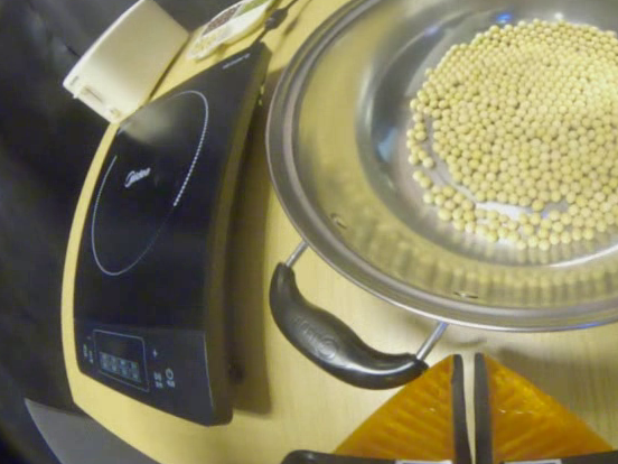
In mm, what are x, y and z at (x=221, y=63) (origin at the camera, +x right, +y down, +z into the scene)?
(-108, -185, 329)

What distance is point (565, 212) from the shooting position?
0.492 feet

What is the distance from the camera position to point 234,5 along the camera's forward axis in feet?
1.74

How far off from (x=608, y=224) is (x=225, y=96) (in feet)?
1.01

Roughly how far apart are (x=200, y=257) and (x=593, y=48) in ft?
1.03

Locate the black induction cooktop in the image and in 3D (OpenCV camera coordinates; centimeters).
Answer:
(158, 230), at (-12.5, 0.0, 27.4)

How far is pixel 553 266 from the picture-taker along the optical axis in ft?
0.47

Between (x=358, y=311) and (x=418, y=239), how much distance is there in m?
0.07

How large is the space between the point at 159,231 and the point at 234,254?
67mm

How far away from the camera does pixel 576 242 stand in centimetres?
14.1

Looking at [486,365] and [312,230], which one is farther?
[312,230]

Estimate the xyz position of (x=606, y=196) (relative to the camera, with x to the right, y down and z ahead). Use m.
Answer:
(0.152, -0.021, 0.138)

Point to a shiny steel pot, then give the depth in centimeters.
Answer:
(527, 140), 17.2 centimeters

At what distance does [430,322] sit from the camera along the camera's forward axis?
0.19 m

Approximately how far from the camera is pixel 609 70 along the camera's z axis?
14.9cm

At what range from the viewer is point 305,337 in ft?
0.47

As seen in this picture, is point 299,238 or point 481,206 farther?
point 299,238

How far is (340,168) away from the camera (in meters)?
0.20

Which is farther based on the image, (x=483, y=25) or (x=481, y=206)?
(x=483, y=25)
